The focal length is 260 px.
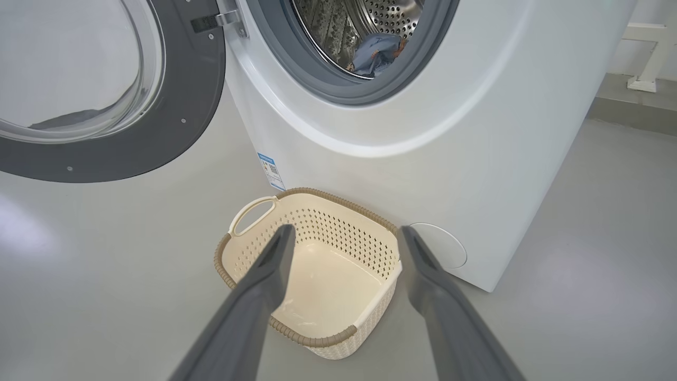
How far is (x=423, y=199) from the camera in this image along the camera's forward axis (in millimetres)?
367

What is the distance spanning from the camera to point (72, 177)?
41.4cm

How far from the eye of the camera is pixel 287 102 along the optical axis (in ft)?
1.517

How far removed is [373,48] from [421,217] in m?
0.303

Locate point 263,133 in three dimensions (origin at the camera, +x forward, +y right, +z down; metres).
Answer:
(0.556, -0.161, -0.122)

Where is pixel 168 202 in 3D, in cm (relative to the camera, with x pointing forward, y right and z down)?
(75.5, -50.1, 4.0)

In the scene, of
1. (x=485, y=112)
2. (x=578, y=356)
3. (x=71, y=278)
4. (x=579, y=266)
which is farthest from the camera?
(x=71, y=278)

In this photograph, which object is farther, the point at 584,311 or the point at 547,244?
the point at 547,244

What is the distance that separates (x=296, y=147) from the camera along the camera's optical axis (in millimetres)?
501

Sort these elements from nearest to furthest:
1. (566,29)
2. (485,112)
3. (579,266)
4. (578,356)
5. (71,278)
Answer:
(566,29) < (485,112) < (578,356) < (579,266) < (71,278)

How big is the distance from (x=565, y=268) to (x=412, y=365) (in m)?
0.315

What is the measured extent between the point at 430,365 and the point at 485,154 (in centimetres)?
29.5

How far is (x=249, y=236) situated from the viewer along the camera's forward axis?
46.5 centimetres

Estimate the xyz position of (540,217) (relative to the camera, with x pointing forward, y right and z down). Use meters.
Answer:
(0.512, 0.409, 0.057)

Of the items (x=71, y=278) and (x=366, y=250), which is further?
(x=71, y=278)

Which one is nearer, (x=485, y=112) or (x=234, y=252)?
(x=485, y=112)

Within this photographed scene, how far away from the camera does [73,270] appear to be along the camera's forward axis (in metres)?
0.598

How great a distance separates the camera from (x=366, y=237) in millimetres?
437

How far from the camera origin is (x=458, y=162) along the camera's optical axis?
29.9 centimetres

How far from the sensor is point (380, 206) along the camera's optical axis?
0.441 m

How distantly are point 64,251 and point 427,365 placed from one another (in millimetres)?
916

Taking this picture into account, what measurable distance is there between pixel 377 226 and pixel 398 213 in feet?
0.138

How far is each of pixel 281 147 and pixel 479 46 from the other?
40.1 cm
